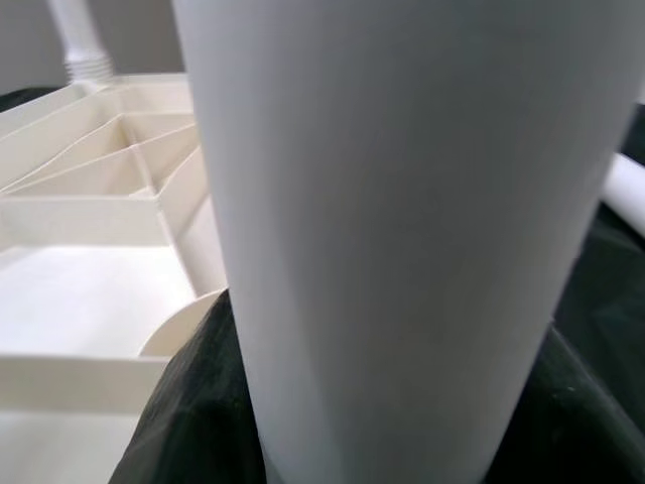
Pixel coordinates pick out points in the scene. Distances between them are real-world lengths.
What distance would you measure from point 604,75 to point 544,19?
0.033 feet

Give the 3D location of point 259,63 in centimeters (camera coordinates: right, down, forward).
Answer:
(-0.7, -2.0, 4.6)

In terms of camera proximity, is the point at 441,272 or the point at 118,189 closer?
the point at 441,272

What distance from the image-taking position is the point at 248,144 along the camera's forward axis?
0.051 meters

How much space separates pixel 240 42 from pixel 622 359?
206mm

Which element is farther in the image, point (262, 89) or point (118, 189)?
point (118, 189)

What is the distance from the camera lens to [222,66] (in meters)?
0.048

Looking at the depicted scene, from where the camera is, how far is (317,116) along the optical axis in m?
0.046

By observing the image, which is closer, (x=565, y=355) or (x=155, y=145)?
(x=565, y=355)

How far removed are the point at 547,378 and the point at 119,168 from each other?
0.318m

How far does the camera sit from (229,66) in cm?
4.8

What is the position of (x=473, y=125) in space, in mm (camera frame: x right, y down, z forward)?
(16, -12, 44)

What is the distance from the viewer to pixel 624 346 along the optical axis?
182 millimetres

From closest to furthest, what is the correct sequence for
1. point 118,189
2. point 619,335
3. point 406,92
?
point 406,92 → point 619,335 → point 118,189

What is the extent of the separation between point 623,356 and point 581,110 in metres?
0.182

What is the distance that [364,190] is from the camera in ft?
0.160

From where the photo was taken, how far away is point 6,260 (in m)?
0.243

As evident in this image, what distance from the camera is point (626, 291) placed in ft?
0.689

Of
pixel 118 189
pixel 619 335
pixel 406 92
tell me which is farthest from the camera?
pixel 118 189

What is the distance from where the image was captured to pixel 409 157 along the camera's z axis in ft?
0.152

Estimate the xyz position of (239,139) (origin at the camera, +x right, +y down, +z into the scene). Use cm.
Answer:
(-1.1, -1.2, 5.2)

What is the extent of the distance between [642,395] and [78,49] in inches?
21.60

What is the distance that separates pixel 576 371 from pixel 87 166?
0.322 m
